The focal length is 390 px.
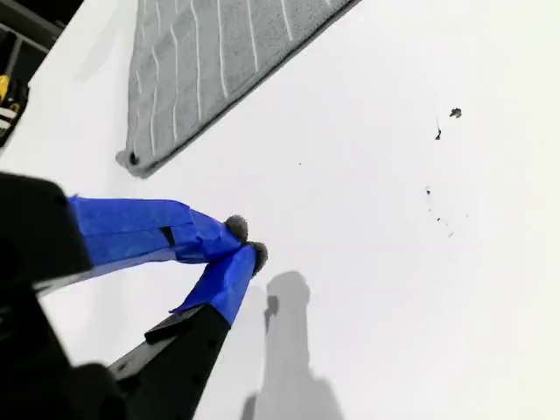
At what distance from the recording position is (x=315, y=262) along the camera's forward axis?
15.2 centimetres

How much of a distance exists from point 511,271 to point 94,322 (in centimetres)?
24.2

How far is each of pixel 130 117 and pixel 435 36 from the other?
0.245 meters

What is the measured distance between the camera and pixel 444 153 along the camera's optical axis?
0.427 feet

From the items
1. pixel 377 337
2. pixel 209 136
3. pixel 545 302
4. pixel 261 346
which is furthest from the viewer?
pixel 209 136

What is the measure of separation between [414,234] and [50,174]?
422mm

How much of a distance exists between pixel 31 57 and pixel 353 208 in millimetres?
1474

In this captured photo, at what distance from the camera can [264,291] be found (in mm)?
165

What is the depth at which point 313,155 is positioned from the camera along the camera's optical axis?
17.0 cm

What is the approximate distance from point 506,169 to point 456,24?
6.0 centimetres

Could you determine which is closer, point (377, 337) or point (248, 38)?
point (377, 337)

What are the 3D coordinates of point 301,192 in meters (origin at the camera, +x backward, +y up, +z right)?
(-0.169, 0.007, 0.008)

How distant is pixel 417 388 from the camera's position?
0.114 meters

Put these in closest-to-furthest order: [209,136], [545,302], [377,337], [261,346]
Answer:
[545,302] < [377,337] < [261,346] < [209,136]

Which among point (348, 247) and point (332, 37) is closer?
point (348, 247)

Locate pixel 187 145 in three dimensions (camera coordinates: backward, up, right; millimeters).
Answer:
(-248, 40, -60)

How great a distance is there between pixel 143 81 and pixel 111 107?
64mm

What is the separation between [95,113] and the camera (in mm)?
389

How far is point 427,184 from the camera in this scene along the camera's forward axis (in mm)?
131

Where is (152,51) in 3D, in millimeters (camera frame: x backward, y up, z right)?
(-327, 130, -107)

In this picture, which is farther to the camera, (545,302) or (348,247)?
(348,247)

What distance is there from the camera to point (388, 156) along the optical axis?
0.145 m

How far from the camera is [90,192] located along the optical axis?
13.03 inches
